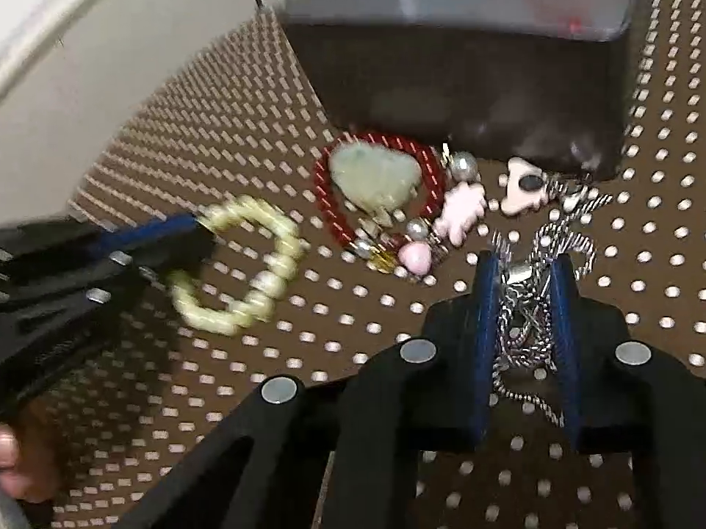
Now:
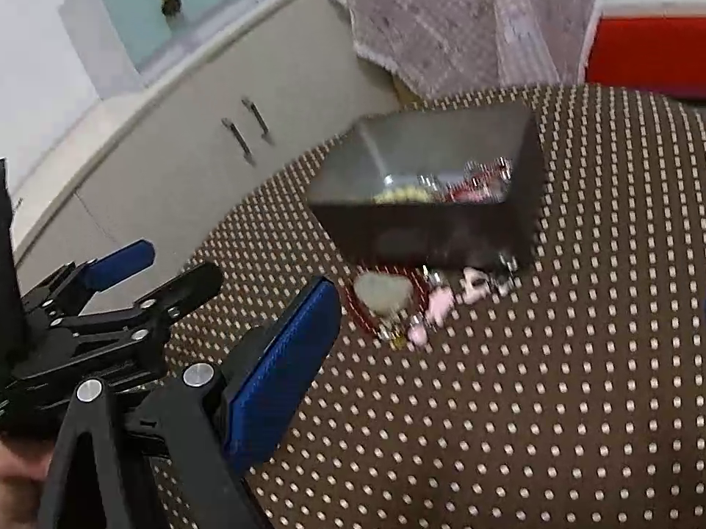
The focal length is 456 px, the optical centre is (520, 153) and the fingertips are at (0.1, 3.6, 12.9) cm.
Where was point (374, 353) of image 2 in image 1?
[340, 275]
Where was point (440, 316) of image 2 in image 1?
[459, 228]
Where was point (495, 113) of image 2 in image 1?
out of view
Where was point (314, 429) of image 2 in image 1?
[234, 381]
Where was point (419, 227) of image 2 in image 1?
[447, 87]
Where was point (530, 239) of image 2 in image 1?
[622, 131]
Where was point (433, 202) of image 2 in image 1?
[490, 31]
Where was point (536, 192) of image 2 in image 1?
[636, 66]
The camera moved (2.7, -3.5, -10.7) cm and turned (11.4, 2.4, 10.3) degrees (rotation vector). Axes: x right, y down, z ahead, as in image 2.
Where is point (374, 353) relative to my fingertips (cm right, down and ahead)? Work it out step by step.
In image 1: (340, 275)
Lens distortion: too large to triangulate
Estimated depth: about 25.0 cm
Right of the camera: about -9.0 cm
Down from the camera: about 12.3 cm
From the fingertips = (right, down, depth) - fingertips = (-9.0, 12.3, 25.0) - (0.1, 3.6, 12.9) = (-9.1, 8.7, 12.1) cm
If I closed now, would that point be between the fingertips? no
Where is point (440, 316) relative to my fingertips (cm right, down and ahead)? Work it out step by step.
In image 1: (459, 228)
Lens distortion: too large to triangulate
Estimated depth: about 25.9 cm
Right of the camera: about -4.8 cm
Down from the camera: about 9.8 cm
From the fingertips = (right, down, depth) - fingertips = (-4.8, 9.8, 25.9) - (0.1, 3.6, 12.9) = (-4.9, 6.2, 13.0) cm
If I closed now, would that point be between the fingertips? no
